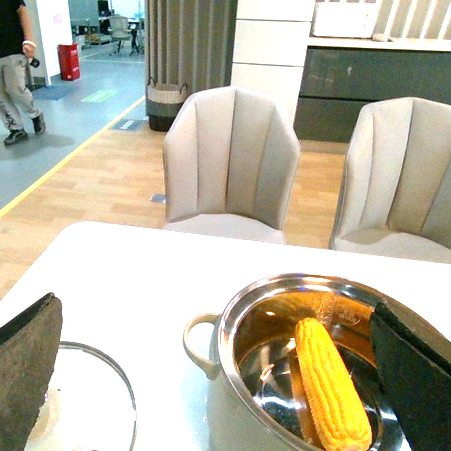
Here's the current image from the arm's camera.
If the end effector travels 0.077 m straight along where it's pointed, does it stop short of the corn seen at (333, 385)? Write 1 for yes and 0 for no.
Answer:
1
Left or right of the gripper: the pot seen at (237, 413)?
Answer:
right
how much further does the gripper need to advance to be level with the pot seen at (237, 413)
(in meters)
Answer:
0.129
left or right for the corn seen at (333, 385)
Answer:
right
